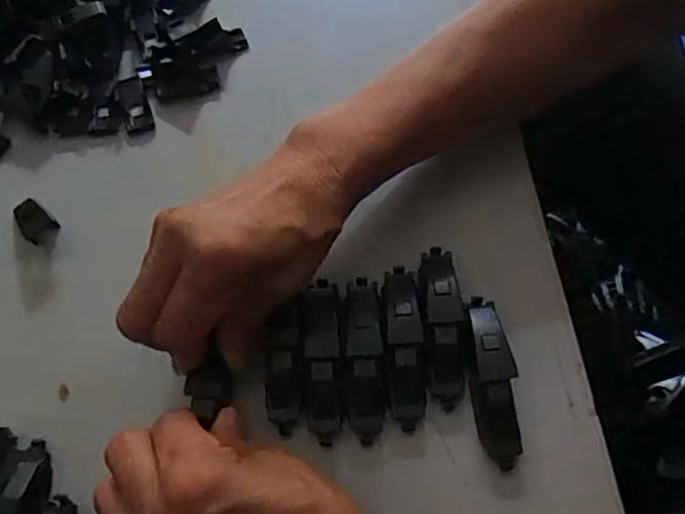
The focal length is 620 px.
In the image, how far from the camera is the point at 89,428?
312mm

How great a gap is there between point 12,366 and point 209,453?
0.513ft

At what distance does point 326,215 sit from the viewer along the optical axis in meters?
0.292

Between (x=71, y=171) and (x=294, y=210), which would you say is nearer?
(x=294, y=210)

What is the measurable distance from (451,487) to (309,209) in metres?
0.146

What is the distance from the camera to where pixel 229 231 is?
259mm

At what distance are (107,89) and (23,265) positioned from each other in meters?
0.122

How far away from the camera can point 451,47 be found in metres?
0.317

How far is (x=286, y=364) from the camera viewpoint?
30.5 centimetres

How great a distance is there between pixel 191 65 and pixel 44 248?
0.478 feet

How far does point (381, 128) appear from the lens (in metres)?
0.305

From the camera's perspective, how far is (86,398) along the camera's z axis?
0.320 meters

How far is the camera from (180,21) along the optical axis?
0.406 m

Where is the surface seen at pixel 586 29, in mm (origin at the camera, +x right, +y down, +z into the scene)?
(120, -112, 312)

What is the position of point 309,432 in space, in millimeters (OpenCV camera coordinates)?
(-16, 85, 302)

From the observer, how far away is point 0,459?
0.976 ft

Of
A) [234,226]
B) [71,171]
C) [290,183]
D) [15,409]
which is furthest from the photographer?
[71,171]

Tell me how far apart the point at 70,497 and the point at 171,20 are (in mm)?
298

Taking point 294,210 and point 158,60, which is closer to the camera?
point 294,210

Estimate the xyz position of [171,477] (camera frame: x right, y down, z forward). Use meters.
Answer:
(-0.062, 0.080, 0.224)

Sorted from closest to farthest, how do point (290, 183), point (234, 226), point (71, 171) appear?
point (234, 226), point (290, 183), point (71, 171)

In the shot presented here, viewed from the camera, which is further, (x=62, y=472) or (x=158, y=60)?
(x=158, y=60)

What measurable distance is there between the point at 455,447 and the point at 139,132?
26.1 cm
